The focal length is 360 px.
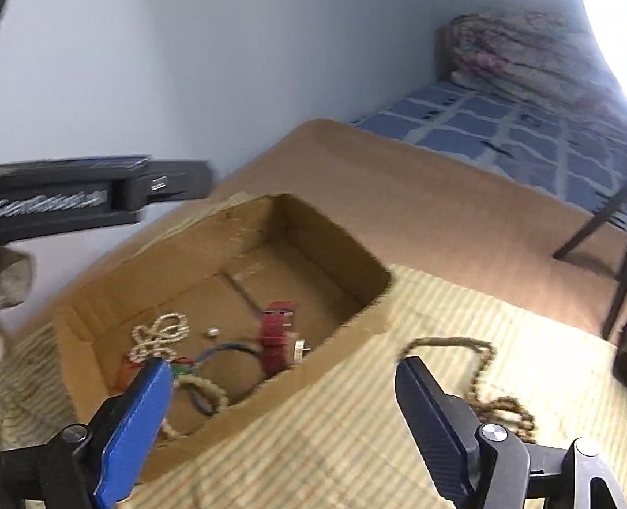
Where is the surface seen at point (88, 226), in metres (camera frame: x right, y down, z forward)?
(-0.063, -0.009, 0.086)

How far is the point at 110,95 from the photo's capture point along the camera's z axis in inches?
13.21

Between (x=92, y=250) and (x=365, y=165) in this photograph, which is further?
(x=365, y=165)

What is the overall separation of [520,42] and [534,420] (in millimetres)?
1011

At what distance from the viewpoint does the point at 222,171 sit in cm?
52.3

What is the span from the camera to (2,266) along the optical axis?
0.100 meters

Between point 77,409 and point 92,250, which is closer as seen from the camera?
point 77,409

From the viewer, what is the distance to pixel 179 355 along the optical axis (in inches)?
11.23

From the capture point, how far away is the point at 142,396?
0.084m

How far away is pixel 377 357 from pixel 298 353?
0.224 ft

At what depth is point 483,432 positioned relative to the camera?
69mm

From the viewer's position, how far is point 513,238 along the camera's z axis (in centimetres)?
39.6

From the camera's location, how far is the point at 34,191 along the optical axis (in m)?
0.071

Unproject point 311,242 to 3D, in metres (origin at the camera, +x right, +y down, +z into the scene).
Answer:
(-0.002, -0.012, 0.353)

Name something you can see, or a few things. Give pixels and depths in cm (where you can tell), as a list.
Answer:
- shallow cardboard box [348, 258]: 31.2 cm
- brown bead necklace [507, 405]
- red watch [276, 339]: 23.6 cm
- white pearl strand [161, 336]

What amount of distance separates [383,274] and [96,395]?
0.256 meters

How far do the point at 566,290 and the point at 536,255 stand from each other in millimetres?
61

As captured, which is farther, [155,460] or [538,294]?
[538,294]
